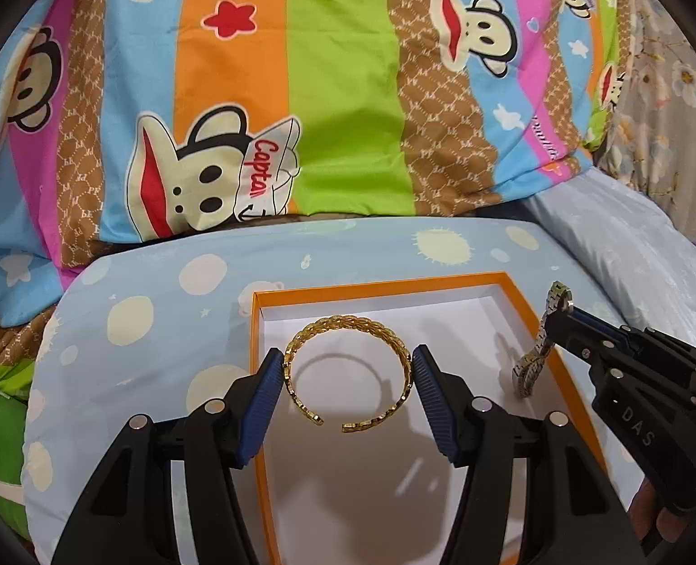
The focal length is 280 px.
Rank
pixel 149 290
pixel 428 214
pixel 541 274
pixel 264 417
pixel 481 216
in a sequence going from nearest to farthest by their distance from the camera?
1. pixel 264 417
2. pixel 149 290
3. pixel 541 274
4. pixel 428 214
5. pixel 481 216

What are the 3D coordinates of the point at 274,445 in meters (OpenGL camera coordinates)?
(-0.042, -0.095, -0.137)

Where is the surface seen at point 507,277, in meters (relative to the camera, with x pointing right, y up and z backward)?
(0.138, 0.004, -0.213)

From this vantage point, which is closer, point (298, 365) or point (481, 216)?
point (298, 365)

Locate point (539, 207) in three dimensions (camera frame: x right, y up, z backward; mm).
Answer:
(292, 113, -340)

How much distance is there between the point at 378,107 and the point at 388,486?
368 mm

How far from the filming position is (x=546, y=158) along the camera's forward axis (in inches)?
14.70

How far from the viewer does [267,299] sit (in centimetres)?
18.4

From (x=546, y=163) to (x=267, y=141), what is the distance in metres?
0.465

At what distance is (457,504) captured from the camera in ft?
0.379

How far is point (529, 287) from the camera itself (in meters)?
0.248

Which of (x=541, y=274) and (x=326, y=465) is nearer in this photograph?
(x=326, y=465)

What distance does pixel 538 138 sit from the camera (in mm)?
381

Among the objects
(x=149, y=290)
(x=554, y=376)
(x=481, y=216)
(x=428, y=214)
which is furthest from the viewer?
(x=481, y=216)

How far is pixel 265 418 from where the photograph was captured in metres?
0.085

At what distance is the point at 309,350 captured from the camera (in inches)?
7.21

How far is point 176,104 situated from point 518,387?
40.2 centimetres

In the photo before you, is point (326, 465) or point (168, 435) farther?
point (326, 465)

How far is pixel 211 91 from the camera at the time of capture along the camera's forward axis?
221 mm

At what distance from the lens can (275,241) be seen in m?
0.263

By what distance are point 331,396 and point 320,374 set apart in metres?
0.017

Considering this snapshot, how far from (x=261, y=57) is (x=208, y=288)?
0.869 feet

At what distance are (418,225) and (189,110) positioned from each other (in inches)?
11.35
